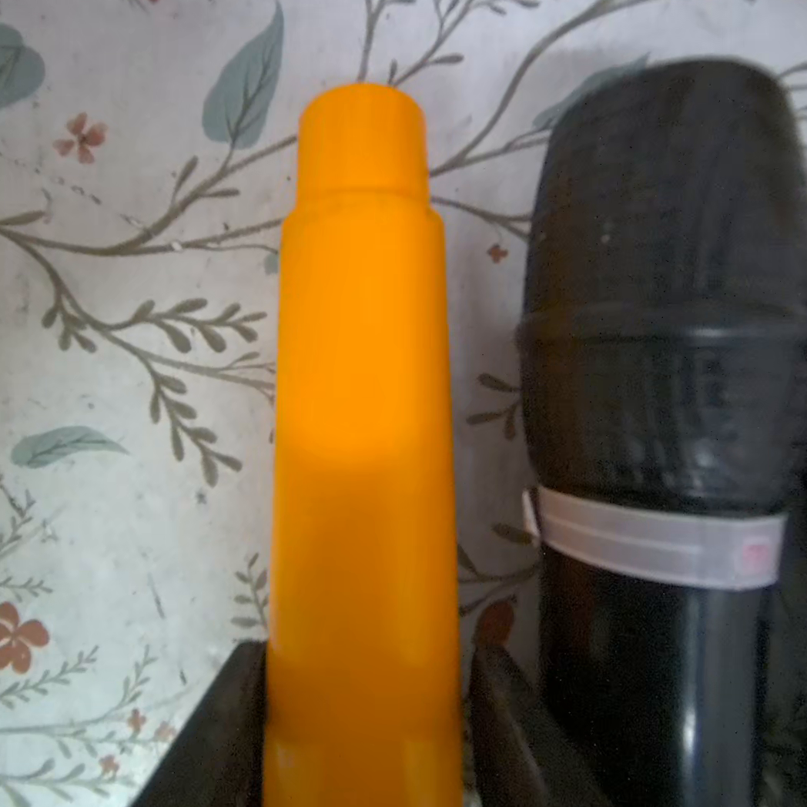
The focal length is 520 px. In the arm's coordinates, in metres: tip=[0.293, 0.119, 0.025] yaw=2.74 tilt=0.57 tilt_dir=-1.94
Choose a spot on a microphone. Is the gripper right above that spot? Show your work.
Microphone: at (670, 329)
Spot straight below the gripper: (372, 677)
Error right in the picture ≈ 0.041 m
Error up in the picture ≈ 0.054 m
Picture right, in the arm's axes = (cos(yaw), sin(yaw)) = (cos(2.74), sin(2.74)) = (-0.920, 0.391)
Picture up, in the arm's axes = (-sin(yaw), cos(yaw)) = (-0.391, -0.920)
Move = error right · picture right + error up · picture up = 0.041 · (-0.920, 0.391) + 0.054 · (-0.391, -0.920) = (-0.059, -0.034) m
Target = tip + move = (0.293, 0.119) + (-0.059, -0.034) = (0.234, 0.085) m
Length of the move = √((-0.059)² + (-0.034)²) = 0.068 m
Lined up (within 0.02 m)? 0.068 ≥ 0.02, so no
